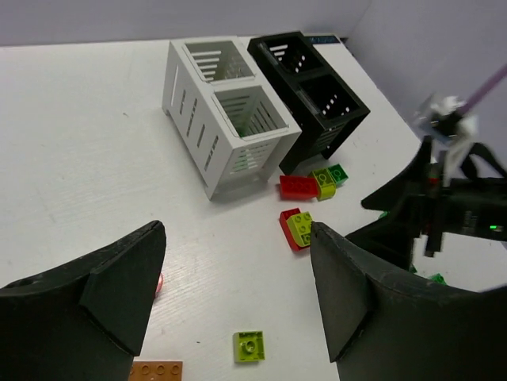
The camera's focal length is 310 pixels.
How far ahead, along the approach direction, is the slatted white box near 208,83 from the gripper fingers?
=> Still 278 mm.
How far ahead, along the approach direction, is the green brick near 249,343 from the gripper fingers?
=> Still 15 mm.
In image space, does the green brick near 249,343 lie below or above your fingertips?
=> In the 2D image, the green brick near 249,343 is below the fingertips.
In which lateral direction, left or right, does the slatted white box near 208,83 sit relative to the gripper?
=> Left for the slatted white box near 208,83.
